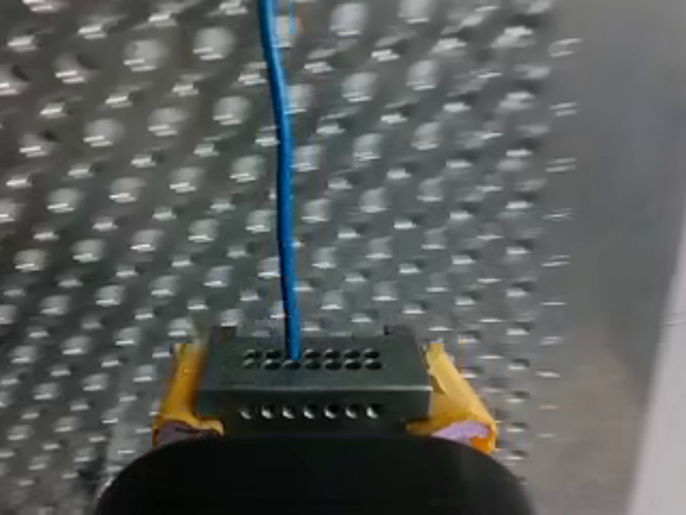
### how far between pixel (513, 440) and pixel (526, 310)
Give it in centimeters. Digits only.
7.9

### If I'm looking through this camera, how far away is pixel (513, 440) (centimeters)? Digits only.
30.5

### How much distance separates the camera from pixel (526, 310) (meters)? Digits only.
0.260

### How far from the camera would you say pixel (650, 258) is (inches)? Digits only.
10.0

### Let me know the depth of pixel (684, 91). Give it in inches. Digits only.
8.5

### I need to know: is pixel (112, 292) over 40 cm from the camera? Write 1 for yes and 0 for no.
0

